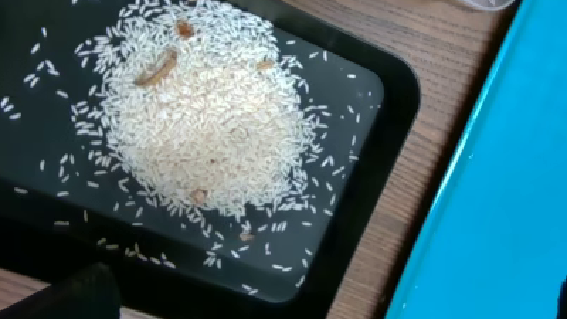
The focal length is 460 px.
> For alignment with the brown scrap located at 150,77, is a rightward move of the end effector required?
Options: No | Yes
No
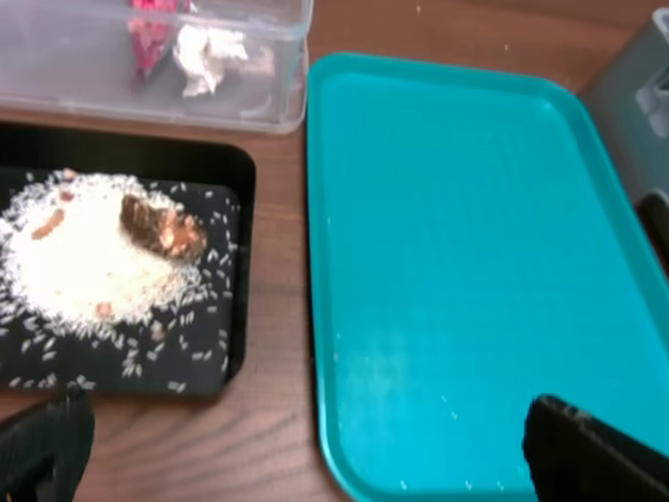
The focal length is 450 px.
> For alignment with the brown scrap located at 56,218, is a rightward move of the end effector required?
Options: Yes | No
No
